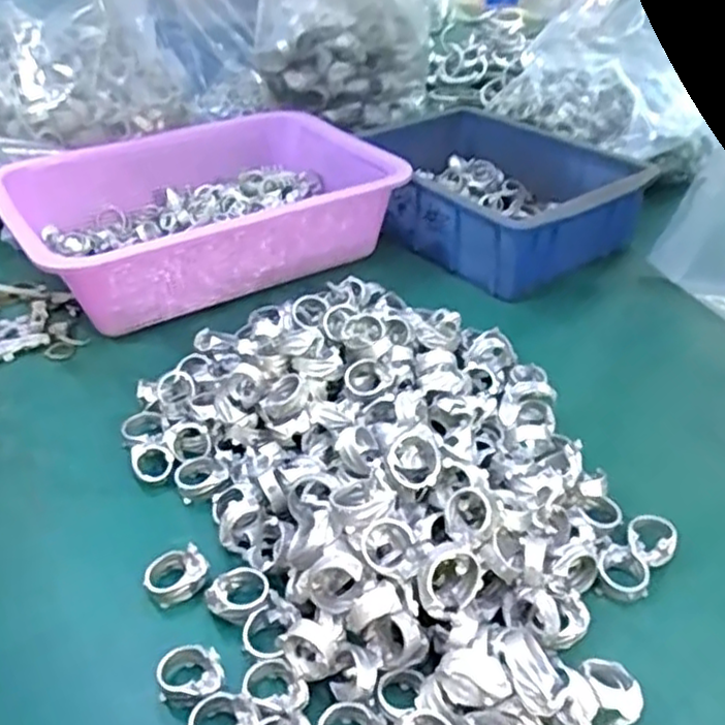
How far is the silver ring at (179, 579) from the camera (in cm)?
35.5
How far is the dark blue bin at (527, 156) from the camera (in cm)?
66.8
